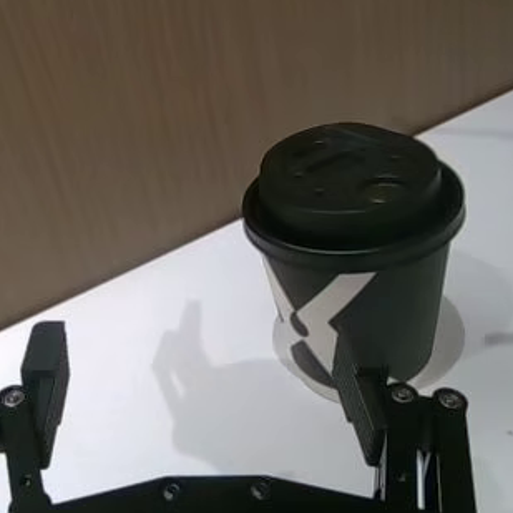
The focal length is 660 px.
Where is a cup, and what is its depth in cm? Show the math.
Position in the image: (354, 205)
Edge pixels: (269, 277), (458, 229)
Apparent size = √((458 − 269)² + (277 − 229)²) = 195 px
Actual size ≈ 7.3 cm
Distance from the camera = focal length × actual size / apparent size = 660 × 7.3 / 195 = 24.7 cm
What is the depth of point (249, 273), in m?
0.39
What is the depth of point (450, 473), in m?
0.14
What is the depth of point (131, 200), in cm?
40.8
